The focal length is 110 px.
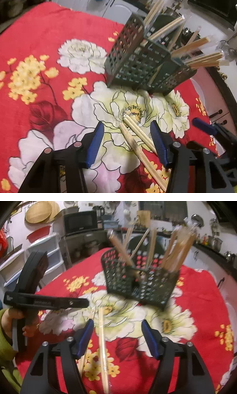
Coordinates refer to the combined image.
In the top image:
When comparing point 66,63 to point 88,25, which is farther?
point 88,25

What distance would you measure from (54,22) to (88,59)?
0.648 feet

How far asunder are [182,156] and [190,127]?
253 mm

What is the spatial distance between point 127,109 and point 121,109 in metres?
0.012

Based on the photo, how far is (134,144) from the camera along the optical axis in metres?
0.143

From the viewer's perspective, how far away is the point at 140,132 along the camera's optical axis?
160 millimetres

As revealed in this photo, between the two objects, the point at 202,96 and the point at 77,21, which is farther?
the point at 202,96

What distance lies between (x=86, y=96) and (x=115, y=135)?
2.72 inches

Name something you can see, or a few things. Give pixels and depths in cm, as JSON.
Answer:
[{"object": "chopsticks", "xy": [134, 146], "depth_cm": 14.1}, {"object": "red flowered cloth", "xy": [44, 40], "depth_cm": 16.7}, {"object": "basket", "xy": [143, 66], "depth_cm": 16.6}]

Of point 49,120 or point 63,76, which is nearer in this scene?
point 49,120

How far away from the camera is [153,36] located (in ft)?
0.551

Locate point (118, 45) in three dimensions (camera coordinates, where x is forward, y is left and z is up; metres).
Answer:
(0.171, 0.001, 0.090)

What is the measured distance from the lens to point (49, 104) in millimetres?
119

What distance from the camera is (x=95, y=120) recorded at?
5.35 inches

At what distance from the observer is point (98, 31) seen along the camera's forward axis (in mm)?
283

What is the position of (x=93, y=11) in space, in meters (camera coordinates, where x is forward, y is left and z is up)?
(1.114, 0.374, 1.191)

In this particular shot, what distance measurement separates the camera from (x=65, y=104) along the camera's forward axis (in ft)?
0.427

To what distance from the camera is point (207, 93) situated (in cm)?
40.4
